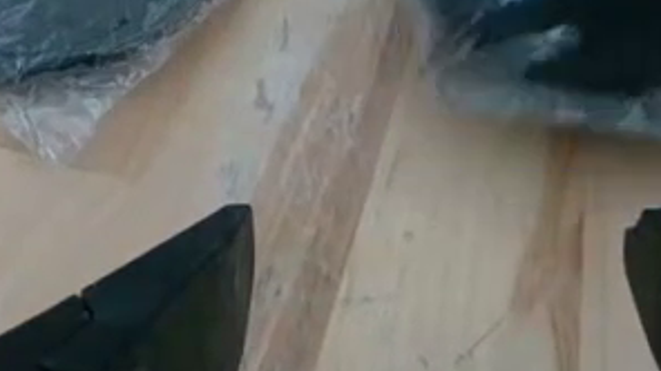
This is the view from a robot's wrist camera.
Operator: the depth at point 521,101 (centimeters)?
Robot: 17.1 centimeters.
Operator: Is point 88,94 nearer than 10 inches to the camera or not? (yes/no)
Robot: Yes.
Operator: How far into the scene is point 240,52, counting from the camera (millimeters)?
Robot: 180 millimeters.
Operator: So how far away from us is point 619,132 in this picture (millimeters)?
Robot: 176 millimeters.
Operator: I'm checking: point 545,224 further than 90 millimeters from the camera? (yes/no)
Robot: Yes.
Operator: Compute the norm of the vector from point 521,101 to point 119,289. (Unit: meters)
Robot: 0.118 meters.
